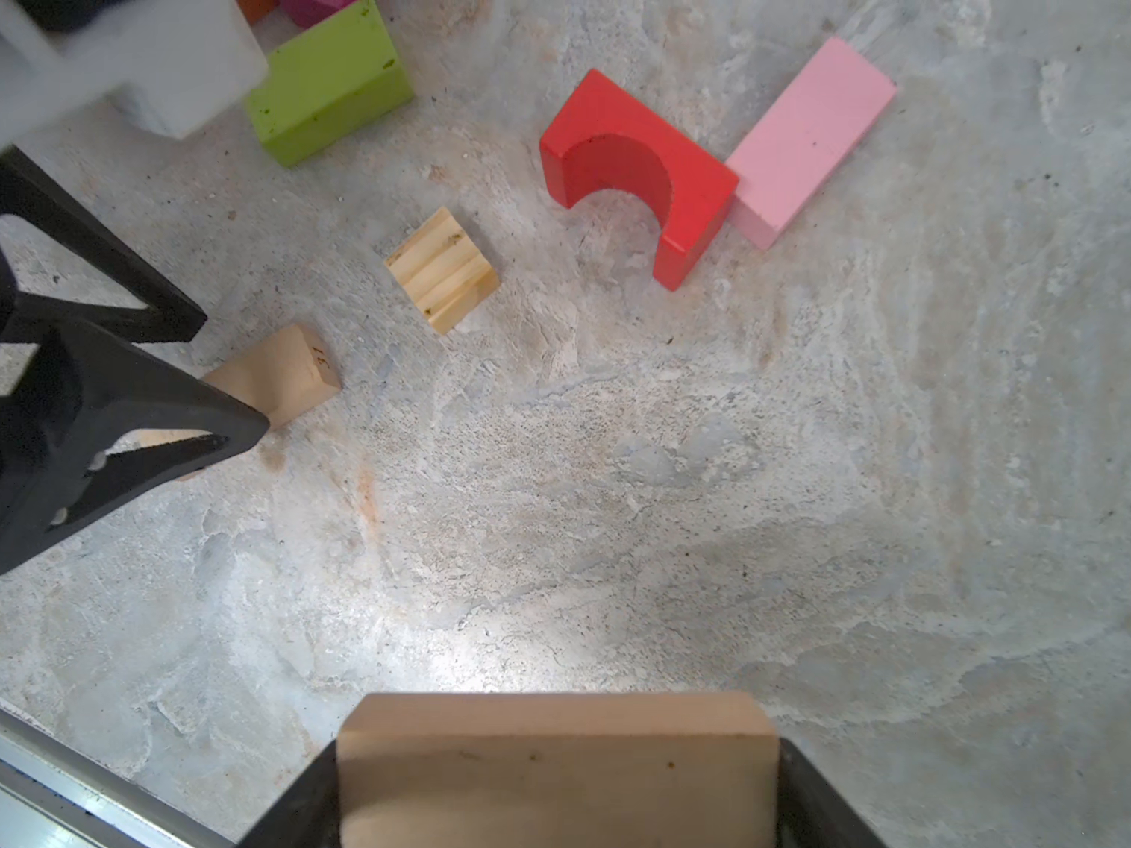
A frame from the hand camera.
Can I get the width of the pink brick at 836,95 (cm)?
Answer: About 2.9 centimeters.
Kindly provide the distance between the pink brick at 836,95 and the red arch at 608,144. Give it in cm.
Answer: About 8.0 centimeters.
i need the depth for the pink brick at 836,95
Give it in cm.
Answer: About 17.0 centimeters.
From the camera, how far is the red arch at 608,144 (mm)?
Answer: About 166 millimeters.
